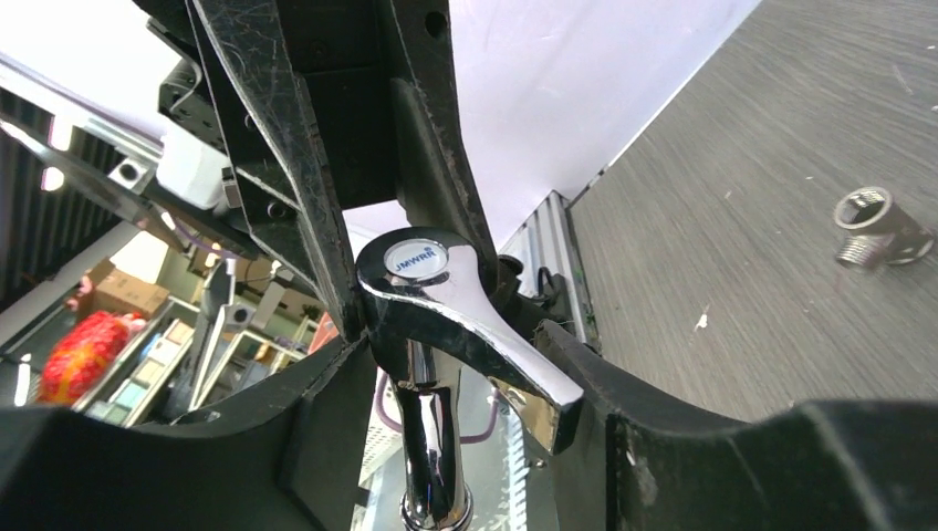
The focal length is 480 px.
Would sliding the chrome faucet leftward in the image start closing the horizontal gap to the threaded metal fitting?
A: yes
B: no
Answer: B
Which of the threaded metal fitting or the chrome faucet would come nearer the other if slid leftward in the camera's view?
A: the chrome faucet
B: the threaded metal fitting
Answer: B
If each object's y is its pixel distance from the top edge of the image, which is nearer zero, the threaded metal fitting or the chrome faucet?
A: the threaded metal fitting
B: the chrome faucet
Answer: A
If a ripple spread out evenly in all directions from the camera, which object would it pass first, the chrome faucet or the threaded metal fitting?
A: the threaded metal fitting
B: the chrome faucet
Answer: B
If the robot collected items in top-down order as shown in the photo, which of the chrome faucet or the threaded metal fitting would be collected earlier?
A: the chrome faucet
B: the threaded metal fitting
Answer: B
